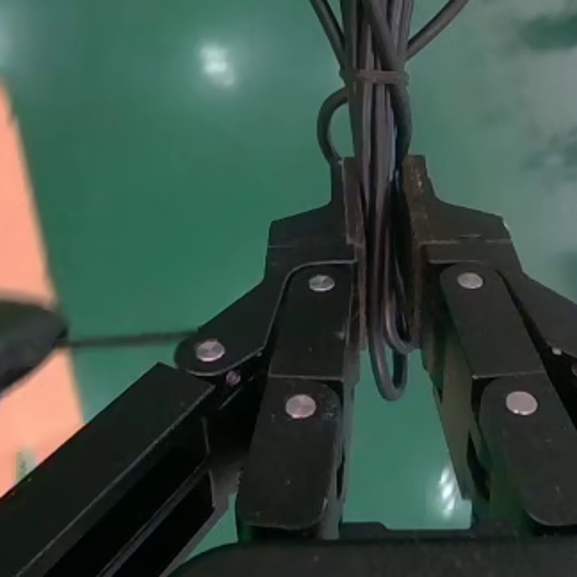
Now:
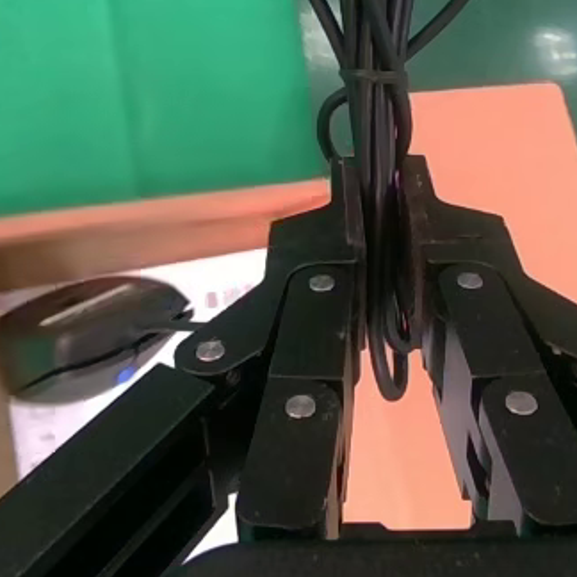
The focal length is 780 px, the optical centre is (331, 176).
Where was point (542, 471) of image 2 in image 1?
on the gripper
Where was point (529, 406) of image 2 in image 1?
on the gripper
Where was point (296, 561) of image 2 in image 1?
on the gripper
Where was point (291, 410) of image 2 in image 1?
on the gripper
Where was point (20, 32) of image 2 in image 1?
out of view
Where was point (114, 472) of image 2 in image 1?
on the gripper
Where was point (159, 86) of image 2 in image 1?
out of view
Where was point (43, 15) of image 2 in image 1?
out of view
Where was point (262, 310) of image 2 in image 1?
on the gripper
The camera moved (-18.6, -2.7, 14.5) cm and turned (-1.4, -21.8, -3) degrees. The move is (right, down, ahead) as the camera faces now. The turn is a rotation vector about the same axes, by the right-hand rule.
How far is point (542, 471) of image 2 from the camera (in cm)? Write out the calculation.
Match in image 1: it moves with the camera, so can't triangulate
Depth by eye ~ 7.9 cm
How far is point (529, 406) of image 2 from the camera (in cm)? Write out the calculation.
Match in image 1: it moves with the camera, so can't triangulate
Depth by eye ~ 8.8 cm
